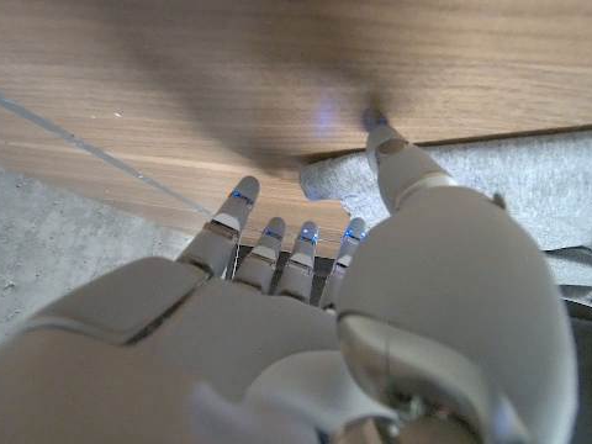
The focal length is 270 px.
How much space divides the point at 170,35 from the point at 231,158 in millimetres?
101

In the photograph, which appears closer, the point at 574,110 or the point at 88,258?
the point at 574,110

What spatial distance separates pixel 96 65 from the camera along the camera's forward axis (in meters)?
0.137

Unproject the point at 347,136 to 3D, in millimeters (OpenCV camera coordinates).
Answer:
(29, -44, 150)

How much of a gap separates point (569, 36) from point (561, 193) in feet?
0.291

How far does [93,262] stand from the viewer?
493 millimetres

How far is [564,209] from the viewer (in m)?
0.149

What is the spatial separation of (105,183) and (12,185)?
13.6 cm

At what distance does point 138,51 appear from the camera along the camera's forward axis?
0.122 m

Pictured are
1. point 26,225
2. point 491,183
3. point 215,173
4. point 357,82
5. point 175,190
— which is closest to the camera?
point 357,82

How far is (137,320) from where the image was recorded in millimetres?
60

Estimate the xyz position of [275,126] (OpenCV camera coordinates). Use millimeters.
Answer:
(-11, -49, 155)

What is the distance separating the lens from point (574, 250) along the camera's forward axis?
0.226m

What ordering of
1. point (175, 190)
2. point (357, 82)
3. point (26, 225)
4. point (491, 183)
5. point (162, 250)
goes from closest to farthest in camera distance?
point (357, 82)
point (491, 183)
point (175, 190)
point (26, 225)
point (162, 250)

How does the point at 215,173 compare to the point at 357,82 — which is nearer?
the point at 357,82

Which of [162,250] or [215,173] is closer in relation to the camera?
[215,173]

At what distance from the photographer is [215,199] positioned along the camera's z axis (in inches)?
12.97

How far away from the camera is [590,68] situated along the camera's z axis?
0.084 metres

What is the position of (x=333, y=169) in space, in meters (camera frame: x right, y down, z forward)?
(0.024, -0.030, 0.166)

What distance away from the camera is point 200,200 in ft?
1.138

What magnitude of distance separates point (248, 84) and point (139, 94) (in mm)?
66

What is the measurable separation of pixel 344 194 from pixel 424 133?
61mm
